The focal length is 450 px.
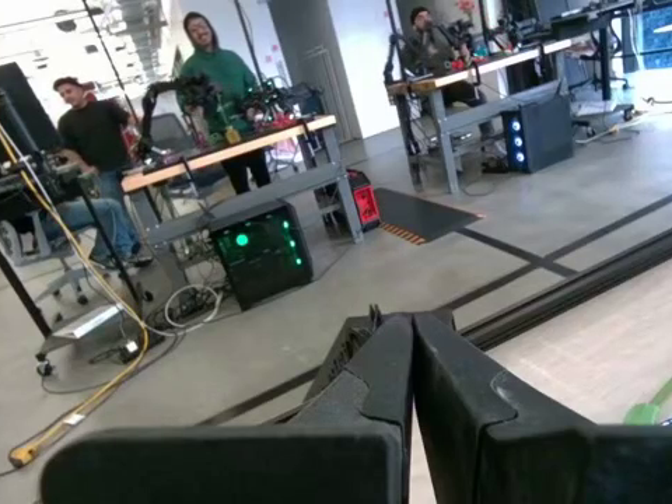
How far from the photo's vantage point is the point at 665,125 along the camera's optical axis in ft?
11.421

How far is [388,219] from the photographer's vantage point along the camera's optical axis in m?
3.249

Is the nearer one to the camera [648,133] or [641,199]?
[641,199]

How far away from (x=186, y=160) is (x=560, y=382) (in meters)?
2.416

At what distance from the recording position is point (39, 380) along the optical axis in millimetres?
2490

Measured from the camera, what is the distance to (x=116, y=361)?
2.443 metres

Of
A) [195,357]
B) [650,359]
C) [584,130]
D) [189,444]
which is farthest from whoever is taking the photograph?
[584,130]

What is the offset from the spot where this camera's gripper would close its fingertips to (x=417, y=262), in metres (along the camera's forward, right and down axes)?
(2.413, 0.445, 0.039)

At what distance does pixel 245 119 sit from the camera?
2.624 meters

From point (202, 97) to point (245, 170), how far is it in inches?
18.82

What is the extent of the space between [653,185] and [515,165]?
1025mm

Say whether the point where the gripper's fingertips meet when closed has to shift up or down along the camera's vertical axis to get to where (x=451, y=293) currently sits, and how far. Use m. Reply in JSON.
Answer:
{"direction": "down", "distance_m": 0.175}

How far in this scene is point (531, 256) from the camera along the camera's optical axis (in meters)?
2.196

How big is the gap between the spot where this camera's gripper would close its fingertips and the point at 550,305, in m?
0.341

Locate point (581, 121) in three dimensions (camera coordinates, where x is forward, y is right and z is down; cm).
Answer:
(362.4, 204.3, -108.9)

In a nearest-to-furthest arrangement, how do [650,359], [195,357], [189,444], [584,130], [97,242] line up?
1. [189,444]
2. [650,359]
3. [195,357]
4. [97,242]
5. [584,130]

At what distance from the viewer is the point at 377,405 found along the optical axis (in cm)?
6.3

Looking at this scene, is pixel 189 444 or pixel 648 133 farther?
pixel 648 133

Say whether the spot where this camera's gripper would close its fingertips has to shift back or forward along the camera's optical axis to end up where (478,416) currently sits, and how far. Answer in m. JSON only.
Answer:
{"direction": "back", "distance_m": 0.049}

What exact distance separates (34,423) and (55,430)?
19.5cm

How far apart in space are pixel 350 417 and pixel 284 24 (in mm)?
5871

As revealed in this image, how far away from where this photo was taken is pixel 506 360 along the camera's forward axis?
1.228 feet

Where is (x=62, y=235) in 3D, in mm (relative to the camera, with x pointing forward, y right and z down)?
(2805, -1628, -95)

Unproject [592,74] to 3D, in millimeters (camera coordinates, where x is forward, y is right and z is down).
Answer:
(3702, 2188, -1509)

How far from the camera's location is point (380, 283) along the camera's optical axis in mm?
2425

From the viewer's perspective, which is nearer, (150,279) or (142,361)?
(142,361)

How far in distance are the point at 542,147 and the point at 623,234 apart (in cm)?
133.8
